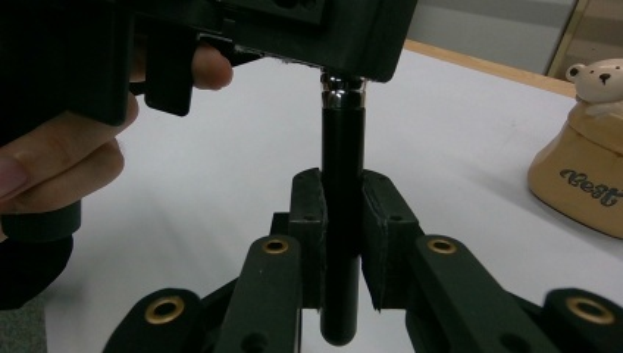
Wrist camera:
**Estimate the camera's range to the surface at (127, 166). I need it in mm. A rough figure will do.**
The z-distance from the camera to the surface at (127, 166) is 304 mm.

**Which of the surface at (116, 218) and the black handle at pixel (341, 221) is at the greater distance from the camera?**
Of the surface at (116, 218) and the black handle at pixel (341, 221), the more remote from the camera is the surface at (116, 218).

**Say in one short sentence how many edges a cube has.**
A cube has 12 edges.

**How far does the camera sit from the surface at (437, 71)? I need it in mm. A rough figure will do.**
The surface at (437, 71) appears at a camera distance of 432 mm.

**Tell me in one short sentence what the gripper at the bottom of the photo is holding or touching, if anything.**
It has a slim black rod with a shiny silver band near its top between its jaws.

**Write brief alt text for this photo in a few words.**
Gripper and hand-held device above a white table

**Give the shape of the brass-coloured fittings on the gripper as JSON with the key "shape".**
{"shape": "ring"}

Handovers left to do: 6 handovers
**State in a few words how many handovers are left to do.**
6 handovers

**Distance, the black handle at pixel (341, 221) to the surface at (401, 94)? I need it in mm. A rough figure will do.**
The black handle at pixel (341, 221) and the surface at (401, 94) are 338 mm apart.

